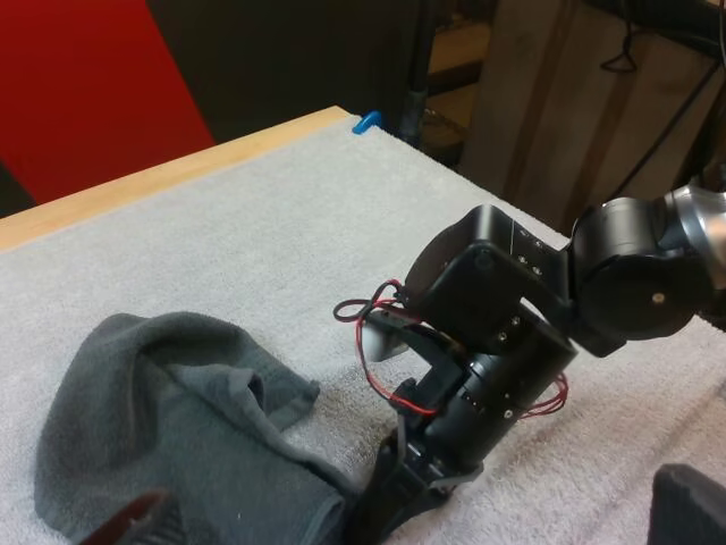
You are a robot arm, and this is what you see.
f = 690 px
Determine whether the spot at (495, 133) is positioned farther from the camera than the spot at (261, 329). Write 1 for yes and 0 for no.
1
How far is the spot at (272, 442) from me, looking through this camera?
45.2 centimeters
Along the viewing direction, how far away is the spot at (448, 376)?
37.4 centimeters
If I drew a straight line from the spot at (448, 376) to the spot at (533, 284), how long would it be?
7.5 centimeters
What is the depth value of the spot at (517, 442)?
47.7 centimeters
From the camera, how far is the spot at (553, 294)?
33.4 centimeters
